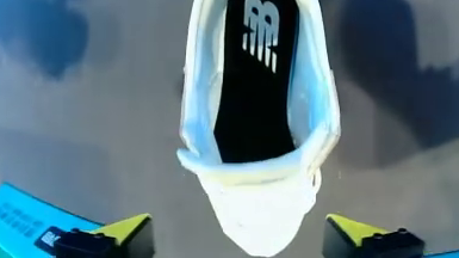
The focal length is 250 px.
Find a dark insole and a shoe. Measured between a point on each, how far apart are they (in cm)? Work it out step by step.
Dark insole: pixel (250, 129), depth: about 21.9 cm
Shoe: pixel (259, 104), depth: about 20.9 cm
Difference in the image plane: about 2.2 cm
Depth difference = 21.9 - 20.9 = 1.0 cm
Distance = sqrt(difference in the image plane^2 + depth difference^2) = sqrt(2.2^2 + 1.0^2) = 2.4 cm
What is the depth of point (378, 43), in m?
0.211
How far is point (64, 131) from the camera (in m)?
0.295
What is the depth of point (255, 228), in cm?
20.9
